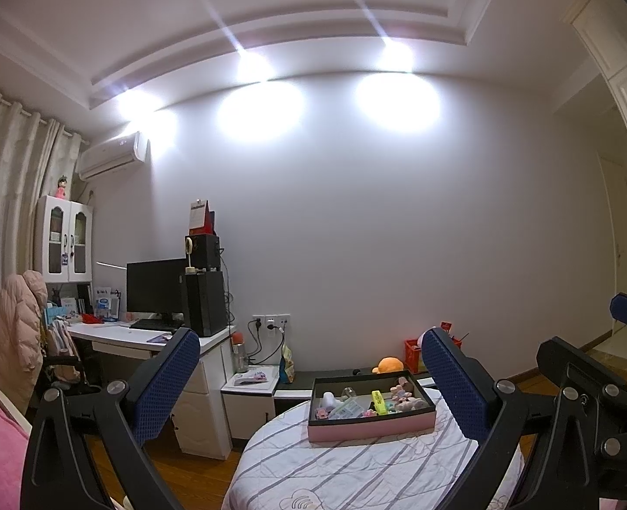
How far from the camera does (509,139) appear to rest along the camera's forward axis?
165.1 centimetres

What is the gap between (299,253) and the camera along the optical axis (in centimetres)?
169.9

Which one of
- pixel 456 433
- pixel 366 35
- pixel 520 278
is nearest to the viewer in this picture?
pixel 456 433

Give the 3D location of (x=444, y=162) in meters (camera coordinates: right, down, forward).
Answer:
(0.943, -0.655, 1.678)

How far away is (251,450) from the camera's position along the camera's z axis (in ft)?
1.434

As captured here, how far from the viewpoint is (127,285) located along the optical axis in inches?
63.08

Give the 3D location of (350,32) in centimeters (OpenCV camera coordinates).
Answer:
(26.3, -150.6, 134.5)

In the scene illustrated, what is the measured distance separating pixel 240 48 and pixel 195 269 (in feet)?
4.978

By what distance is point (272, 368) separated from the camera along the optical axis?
5.281 ft

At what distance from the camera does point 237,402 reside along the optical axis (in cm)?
128.8

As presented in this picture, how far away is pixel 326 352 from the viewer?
1655 mm

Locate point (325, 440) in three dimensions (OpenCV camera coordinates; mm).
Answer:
(29, 397, 476)

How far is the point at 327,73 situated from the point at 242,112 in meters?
0.738

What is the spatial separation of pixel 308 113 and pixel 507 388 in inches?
79.16

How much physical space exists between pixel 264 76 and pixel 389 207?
1412mm

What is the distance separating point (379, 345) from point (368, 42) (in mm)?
2096

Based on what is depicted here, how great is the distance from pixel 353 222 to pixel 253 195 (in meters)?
0.688

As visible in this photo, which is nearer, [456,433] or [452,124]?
[456,433]

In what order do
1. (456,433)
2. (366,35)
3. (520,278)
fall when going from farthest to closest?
(520,278)
(366,35)
(456,433)

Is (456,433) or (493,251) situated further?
(493,251)

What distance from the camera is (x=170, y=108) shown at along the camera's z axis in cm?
186.3

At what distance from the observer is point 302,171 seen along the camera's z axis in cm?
173.0

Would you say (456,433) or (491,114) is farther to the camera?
(491,114)
